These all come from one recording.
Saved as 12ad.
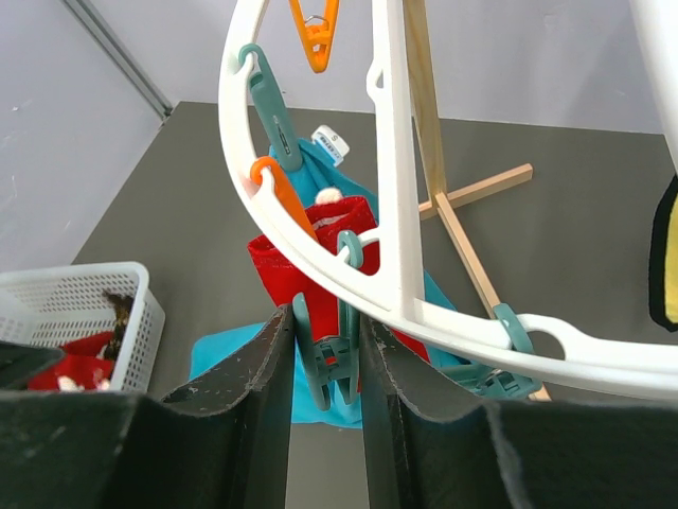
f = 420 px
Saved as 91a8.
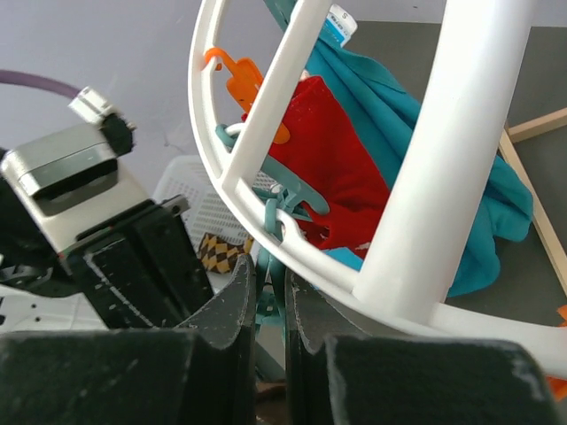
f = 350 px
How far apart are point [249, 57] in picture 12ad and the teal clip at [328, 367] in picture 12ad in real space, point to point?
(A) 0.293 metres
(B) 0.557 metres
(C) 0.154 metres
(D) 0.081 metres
C
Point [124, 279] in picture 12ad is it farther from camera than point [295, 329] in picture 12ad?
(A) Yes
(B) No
A
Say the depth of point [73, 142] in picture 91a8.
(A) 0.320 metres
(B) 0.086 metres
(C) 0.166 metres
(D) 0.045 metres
C
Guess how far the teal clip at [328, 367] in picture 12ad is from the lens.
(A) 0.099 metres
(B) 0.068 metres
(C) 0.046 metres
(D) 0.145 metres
D
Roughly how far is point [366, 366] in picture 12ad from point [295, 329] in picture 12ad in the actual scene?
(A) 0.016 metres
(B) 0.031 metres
B
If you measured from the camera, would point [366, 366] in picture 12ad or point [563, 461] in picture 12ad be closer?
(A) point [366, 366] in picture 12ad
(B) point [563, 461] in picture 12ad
B
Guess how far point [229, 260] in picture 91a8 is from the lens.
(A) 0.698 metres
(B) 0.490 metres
A
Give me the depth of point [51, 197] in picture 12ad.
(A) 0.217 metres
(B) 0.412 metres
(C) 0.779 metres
C
